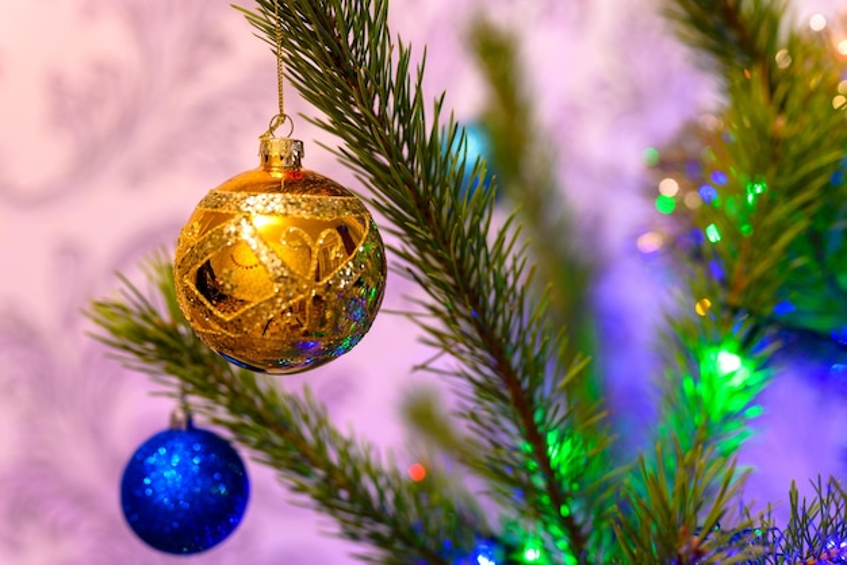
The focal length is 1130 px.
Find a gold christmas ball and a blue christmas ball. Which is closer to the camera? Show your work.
Gold christmas ball: at (279, 265), depth ≈ 35.2 cm
Blue christmas ball: at (184, 491), depth ≈ 45.0 cm
Compare the depths: 35.2 < 45.0
Closer to the camera: gold christmas ball
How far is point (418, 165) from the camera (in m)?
0.369
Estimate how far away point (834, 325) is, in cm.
46.3
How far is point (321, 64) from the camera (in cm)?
35.2
